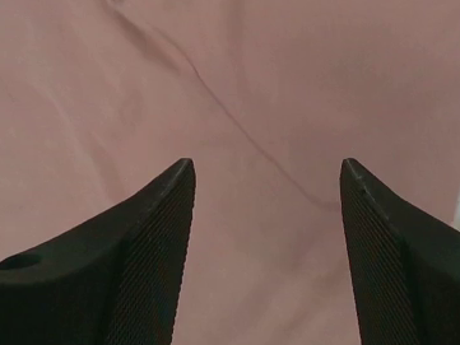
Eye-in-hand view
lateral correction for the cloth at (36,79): left
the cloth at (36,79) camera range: 31.4 cm
